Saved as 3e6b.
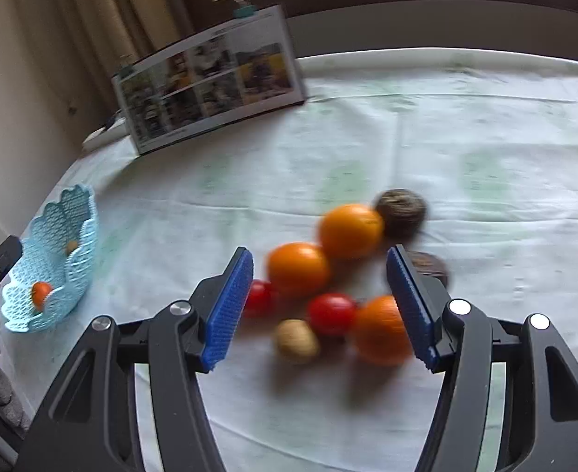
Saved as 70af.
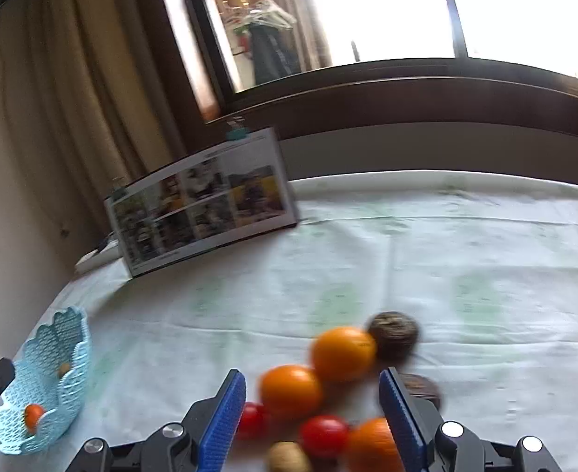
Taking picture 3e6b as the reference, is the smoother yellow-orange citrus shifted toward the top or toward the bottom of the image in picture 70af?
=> Toward the bottom
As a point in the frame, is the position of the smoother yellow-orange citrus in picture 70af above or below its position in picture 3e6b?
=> Below
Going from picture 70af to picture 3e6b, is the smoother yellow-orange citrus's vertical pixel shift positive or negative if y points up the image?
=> Positive
